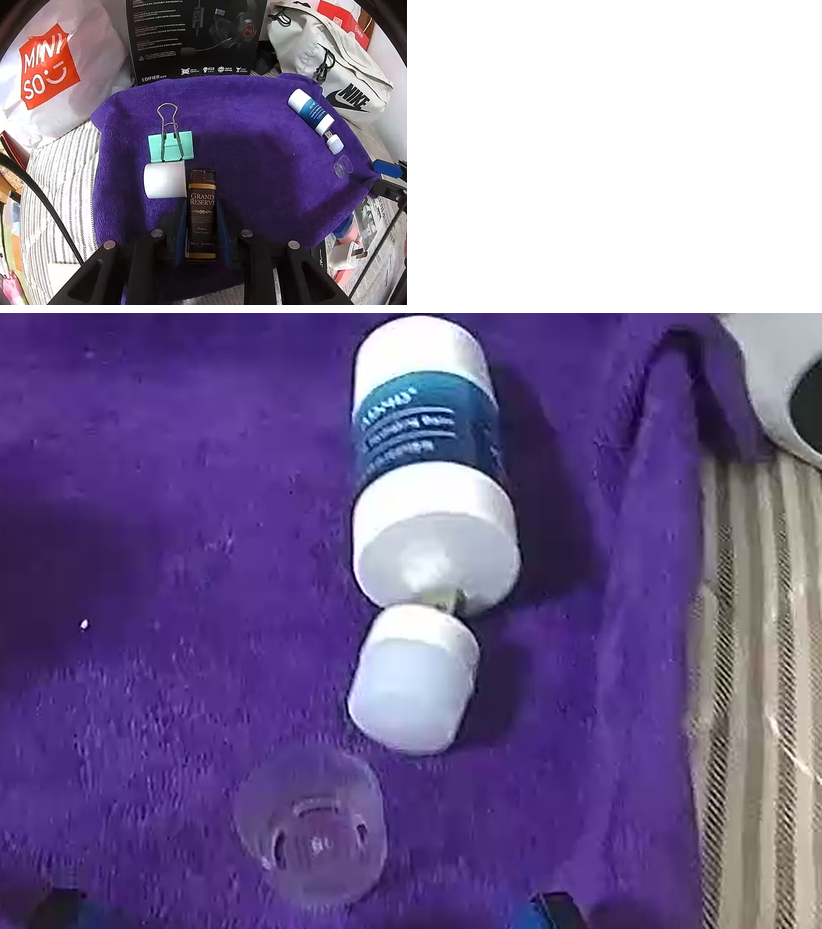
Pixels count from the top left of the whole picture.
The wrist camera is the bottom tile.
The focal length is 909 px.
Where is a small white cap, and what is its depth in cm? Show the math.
Position in the image: (408, 679)
Edge pixels: (387, 750), (440, 611)
Apparent size = √((440 - 387)² + (750 - 611)²) = 149 px
Real size ≈ 3.0 cm
Depth = focal length × real size / apparent size = 909 × 3.0 / 149 = 18.3 cm
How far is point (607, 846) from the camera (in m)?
0.139
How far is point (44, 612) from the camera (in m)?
0.226
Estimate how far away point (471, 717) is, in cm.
19.0
